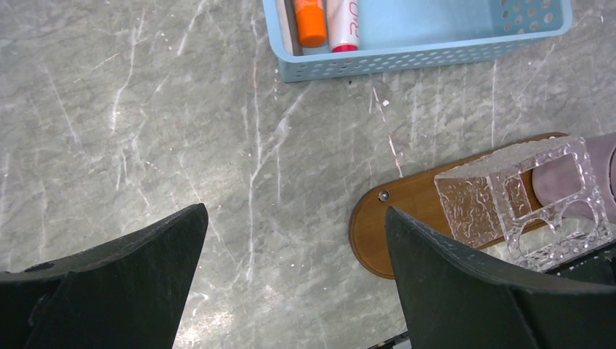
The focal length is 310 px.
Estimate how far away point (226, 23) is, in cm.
33.2
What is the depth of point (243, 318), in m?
0.326
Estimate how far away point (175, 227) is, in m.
0.116
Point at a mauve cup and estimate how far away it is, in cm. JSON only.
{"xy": [555, 174], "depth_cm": 32.3}
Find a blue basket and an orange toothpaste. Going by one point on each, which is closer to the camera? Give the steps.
Blue basket: at (418, 33), depth ≈ 36.5 cm
Orange toothpaste: at (315, 23), depth ≈ 31.9 cm
Compare the depths: 31.9 < 36.5
Closer to the camera: orange toothpaste
